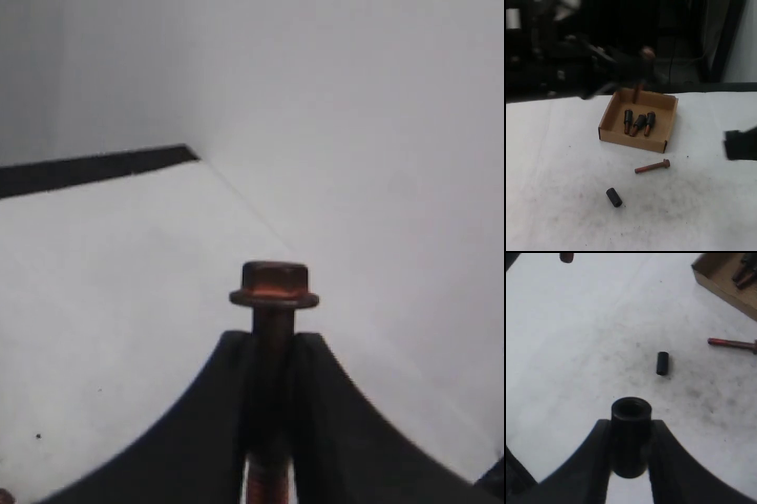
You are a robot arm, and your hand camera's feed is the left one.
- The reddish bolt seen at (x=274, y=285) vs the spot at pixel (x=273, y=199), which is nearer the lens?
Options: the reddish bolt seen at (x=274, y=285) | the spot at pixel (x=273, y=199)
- the reddish bolt seen at (x=274, y=285)
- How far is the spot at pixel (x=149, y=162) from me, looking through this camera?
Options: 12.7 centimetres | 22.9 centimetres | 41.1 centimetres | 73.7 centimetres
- 73.7 centimetres
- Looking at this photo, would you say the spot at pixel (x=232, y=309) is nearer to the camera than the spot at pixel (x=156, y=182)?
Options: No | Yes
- Yes
